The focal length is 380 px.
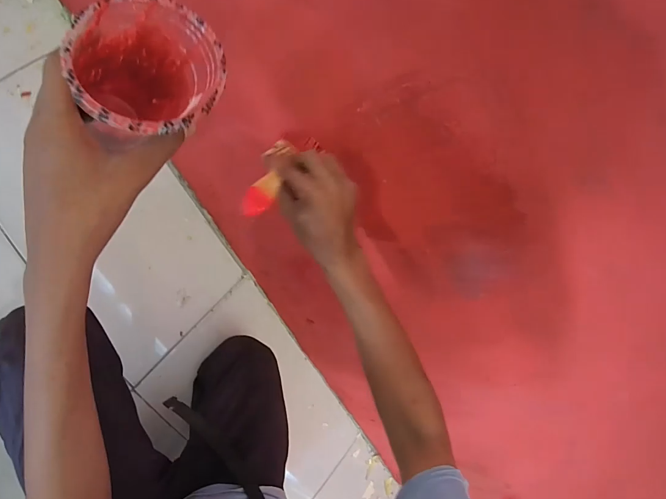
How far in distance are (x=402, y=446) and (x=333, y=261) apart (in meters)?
0.211

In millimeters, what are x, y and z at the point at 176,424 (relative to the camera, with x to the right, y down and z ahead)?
(-285, 332, 611)

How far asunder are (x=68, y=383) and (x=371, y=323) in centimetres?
28.6

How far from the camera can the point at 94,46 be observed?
167 mm

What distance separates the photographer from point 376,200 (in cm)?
48.0

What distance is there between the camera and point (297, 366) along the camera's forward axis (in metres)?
0.827

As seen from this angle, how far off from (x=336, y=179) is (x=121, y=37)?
0.245m

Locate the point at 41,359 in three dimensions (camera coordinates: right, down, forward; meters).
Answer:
(-0.163, 0.062, 0.160)

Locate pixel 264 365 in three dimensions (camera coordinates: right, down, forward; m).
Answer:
(-0.118, 0.206, 0.640)

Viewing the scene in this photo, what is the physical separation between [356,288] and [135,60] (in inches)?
11.55

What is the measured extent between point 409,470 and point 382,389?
0.096m

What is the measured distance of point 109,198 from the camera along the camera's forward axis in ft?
0.550

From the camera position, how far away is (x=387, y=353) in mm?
368

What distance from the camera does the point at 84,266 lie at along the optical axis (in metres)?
0.167

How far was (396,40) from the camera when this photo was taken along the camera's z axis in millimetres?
325

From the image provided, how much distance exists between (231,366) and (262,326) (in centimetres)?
19.7

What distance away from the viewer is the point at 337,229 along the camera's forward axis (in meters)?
0.389

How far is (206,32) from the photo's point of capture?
0.190 meters
